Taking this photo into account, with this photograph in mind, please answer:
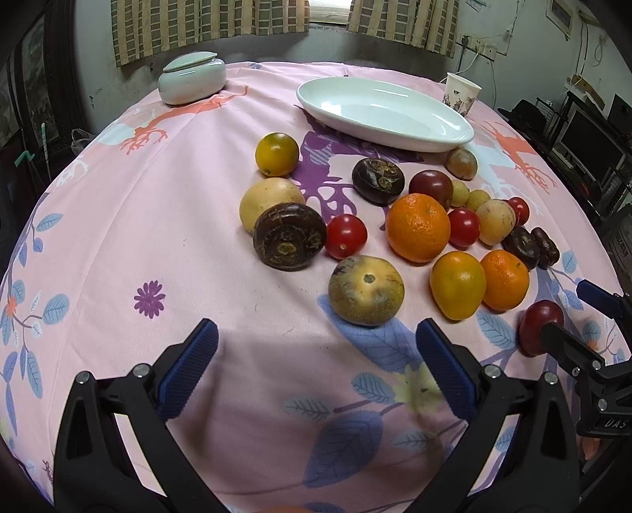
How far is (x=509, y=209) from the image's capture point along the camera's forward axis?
150 millimetres

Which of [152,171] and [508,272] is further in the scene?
[152,171]

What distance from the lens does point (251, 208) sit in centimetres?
15.2

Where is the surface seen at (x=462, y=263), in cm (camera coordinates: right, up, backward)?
(8.8, -0.7, -12.6)

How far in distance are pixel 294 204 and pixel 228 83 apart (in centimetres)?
43.1

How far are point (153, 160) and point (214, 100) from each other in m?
0.185

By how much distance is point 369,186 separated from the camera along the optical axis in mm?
179

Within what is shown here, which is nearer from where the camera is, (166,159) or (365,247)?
(365,247)

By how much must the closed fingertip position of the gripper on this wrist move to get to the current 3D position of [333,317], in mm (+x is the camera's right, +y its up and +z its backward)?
(10, -3, -3)

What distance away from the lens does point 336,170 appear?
8.56 inches

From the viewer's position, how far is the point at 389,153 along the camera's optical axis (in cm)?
24.1

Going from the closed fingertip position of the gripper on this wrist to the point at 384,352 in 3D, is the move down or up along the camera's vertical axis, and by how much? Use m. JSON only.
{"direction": "down", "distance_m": 0.022}

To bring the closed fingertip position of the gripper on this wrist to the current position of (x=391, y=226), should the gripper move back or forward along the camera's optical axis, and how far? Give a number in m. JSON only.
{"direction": "forward", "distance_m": 0.020}

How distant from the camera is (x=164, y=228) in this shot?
0.536 ft

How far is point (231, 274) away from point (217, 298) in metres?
0.018

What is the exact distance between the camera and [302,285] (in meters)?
0.146

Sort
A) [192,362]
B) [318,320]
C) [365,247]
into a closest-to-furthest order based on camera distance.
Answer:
[192,362] < [318,320] < [365,247]

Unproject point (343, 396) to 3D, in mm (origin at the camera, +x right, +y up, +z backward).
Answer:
(14, -73, -106)

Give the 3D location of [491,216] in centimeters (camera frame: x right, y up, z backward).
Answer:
(14.0, 2.7, -15.5)

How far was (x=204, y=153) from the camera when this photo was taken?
8.85 inches

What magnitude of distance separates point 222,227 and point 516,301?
0.218 metres

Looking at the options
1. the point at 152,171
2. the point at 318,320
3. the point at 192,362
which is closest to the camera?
the point at 192,362

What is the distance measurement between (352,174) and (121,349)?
214 mm

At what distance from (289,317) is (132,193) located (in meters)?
0.197

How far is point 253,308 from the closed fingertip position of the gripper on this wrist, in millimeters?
36

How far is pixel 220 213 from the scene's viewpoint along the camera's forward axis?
0.176 metres

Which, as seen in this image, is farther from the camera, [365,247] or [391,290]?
[365,247]
